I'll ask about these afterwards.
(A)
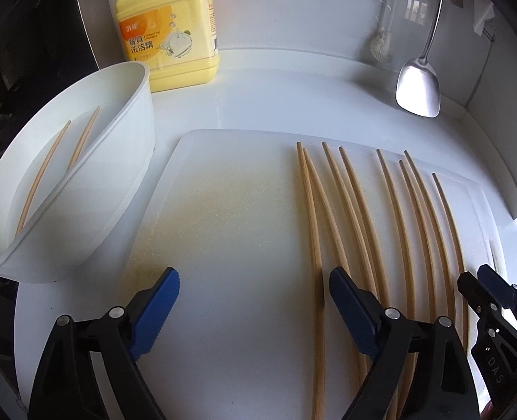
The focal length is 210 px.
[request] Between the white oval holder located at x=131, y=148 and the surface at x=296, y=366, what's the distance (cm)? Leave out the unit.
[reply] 17.8
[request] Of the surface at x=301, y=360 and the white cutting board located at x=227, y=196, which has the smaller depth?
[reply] surface at x=301, y=360
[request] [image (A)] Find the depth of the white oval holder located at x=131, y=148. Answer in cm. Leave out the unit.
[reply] 12.9
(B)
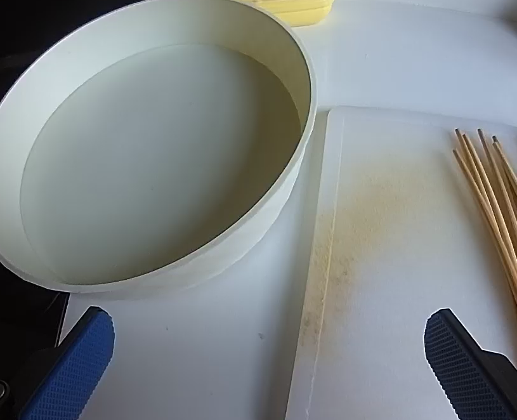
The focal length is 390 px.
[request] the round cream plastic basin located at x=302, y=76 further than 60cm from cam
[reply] no
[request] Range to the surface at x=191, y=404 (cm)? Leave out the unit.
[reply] 24.0
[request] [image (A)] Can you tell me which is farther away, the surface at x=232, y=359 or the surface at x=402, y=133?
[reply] surface at x=402, y=133
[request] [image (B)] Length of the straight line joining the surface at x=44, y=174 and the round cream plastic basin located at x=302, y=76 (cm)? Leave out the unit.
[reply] 24.3
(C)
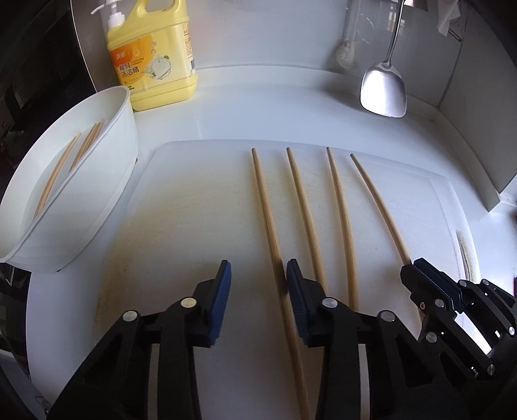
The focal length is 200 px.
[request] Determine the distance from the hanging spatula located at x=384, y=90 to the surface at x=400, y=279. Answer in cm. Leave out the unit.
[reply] 29.3
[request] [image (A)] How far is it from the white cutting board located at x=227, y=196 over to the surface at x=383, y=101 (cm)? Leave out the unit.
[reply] 30.2
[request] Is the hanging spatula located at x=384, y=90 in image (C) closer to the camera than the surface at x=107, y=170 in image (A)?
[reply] no
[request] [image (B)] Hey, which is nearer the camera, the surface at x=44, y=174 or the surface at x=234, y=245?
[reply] surface at x=234, y=245
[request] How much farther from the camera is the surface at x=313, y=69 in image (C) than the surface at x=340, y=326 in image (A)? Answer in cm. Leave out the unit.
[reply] 17.8
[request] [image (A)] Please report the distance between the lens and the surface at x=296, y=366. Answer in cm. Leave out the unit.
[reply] 9.2
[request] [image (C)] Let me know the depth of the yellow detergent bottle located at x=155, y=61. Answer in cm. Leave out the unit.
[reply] 20.2
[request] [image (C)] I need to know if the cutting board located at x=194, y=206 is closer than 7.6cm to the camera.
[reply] no
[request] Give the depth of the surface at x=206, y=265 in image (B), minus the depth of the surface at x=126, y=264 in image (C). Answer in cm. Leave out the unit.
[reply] 9.9
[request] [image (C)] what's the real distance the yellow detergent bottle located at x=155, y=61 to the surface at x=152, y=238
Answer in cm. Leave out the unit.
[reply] 27.1
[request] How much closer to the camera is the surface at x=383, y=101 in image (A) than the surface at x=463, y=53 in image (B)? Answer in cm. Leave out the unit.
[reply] 9.5
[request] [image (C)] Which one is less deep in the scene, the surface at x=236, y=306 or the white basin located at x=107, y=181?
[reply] surface at x=236, y=306
